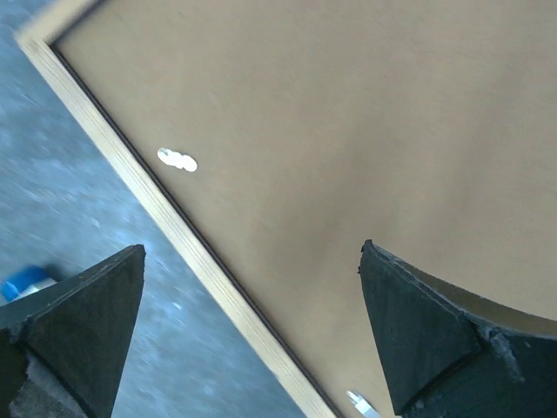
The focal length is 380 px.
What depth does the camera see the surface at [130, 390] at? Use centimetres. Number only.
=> 25.4
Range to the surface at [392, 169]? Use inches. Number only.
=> 9.7
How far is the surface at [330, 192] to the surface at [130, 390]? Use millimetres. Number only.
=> 193
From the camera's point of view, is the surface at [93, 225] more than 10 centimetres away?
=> Yes.
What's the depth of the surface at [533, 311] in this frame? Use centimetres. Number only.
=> 24.6
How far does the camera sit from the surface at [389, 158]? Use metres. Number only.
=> 0.245
